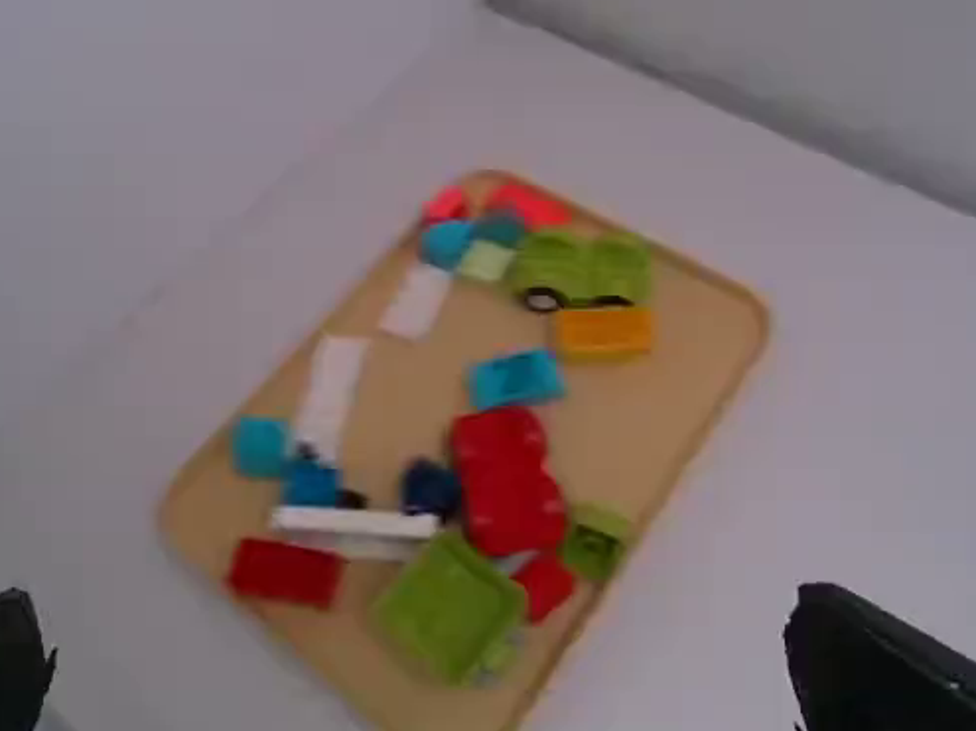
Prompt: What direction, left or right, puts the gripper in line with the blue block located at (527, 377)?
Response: The answer is right.

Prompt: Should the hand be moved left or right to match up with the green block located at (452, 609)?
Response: right

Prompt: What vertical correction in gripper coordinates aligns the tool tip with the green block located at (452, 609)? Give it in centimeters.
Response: The TCP, moving up or down in the gripper's own frame to center on the green block located at (452, 609), needs to go 25.0 centimeters down.

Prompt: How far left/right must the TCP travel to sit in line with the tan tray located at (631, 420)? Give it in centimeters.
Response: Roughly 14.4 centimeters right for the tan tray located at (631, 420).

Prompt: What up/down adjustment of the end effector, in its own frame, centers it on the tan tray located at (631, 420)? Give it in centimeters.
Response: In the tool frame, the vertical correction needed to align with the tan tray located at (631, 420) is 19.5 centimeters down.

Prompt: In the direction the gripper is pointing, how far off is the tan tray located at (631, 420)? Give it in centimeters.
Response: It's 37.0 centimeters.

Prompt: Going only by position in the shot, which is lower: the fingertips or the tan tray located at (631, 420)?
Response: The fingertips are lower in the shot.

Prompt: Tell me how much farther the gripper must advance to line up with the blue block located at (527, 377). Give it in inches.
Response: That'd be 15.1 inches.

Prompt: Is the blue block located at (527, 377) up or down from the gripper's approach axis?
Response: To aim directly at the blue block located at (527, 377), the end effector must shift, in its own frame, down.

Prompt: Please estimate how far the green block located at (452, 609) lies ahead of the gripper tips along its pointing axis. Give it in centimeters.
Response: Something like 25.5 centimeters.

